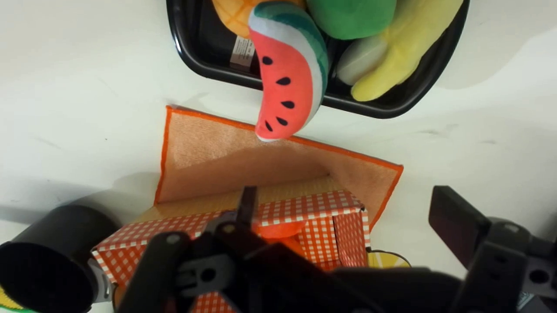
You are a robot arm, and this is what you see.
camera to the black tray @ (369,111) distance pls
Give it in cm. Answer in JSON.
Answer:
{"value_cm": 31.8}
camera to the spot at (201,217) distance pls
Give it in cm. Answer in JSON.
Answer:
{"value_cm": 32.9}
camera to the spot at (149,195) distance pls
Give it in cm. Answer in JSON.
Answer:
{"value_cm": 39.9}
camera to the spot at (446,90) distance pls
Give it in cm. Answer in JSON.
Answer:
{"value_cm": 33.2}
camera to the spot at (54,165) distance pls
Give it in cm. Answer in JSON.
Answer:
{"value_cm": 37.9}
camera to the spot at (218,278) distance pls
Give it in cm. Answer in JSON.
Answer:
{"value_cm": 11.6}
